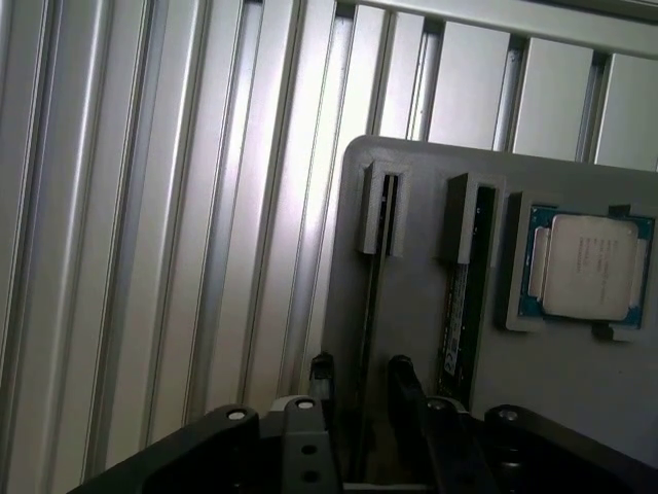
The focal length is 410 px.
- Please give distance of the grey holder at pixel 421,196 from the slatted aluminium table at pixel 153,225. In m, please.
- 0.114 meters
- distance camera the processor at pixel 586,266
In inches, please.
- 6.4 inches
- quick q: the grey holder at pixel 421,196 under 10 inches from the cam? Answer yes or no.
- Yes
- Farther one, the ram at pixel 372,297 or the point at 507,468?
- The ram at pixel 372,297
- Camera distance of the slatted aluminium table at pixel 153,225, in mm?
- 172 millimeters
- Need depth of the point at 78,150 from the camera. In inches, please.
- 6.7 inches
